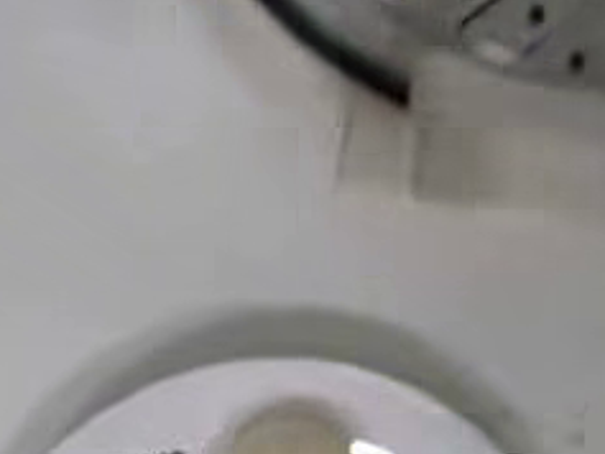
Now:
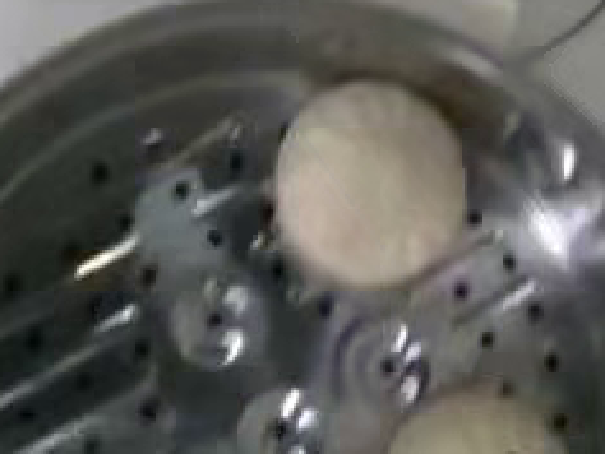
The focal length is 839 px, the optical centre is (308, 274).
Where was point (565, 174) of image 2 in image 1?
out of view
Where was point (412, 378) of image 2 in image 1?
out of view
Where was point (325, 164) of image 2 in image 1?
out of view
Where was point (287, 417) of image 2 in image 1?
out of view
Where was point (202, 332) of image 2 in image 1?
out of view
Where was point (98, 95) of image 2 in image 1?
out of view
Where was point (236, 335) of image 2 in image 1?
out of view
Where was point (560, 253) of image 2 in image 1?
out of view
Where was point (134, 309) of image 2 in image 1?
out of view
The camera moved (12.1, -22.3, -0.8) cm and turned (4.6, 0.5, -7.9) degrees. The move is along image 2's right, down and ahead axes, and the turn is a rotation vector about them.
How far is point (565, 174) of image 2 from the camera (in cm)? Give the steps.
Same point in image 1: out of view, so can't triangulate
Depth ~ 31.3 cm
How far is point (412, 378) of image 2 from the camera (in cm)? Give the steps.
Same point in image 1: out of view, so can't triangulate
Depth ~ 34.5 cm
